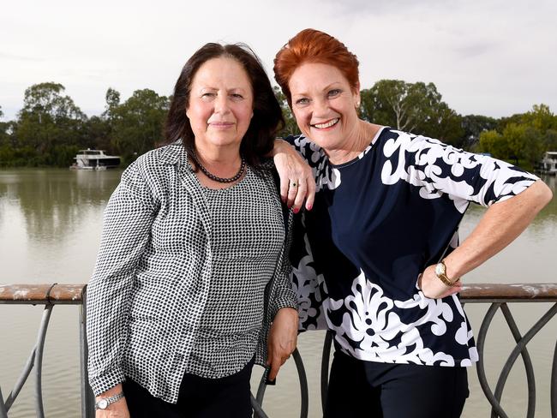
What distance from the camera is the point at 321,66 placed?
186 centimetres

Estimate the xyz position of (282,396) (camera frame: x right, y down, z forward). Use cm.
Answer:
(5, 240, 748)

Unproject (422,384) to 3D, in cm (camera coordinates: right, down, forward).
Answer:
(44, 54, 178)

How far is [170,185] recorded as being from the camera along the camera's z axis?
5.62ft

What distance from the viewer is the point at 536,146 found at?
5947 cm

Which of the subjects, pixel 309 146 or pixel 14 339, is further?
pixel 14 339

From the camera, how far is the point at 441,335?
177cm

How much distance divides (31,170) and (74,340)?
63.8 m

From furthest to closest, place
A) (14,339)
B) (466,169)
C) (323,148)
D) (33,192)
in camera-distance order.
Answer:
1. (33,192)
2. (14,339)
3. (323,148)
4. (466,169)

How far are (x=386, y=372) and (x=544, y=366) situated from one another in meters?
7.76

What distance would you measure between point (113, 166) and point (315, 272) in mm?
73819

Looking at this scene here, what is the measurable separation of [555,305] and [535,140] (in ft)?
207

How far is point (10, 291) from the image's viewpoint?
204 cm

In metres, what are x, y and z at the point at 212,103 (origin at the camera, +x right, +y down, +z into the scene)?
(-0.20, -0.32, 1.76)

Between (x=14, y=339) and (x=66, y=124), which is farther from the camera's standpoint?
(x=66, y=124)

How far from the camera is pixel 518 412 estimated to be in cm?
726

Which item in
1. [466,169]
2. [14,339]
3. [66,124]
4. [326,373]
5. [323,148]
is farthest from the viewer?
[66,124]

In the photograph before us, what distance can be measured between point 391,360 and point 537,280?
48.3 feet

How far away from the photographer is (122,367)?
169 centimetres

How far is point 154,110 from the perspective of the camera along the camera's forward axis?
7056cm

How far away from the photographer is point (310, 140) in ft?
6.69

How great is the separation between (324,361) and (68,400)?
628 centimetres

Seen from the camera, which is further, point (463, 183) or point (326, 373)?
point (326, 373)
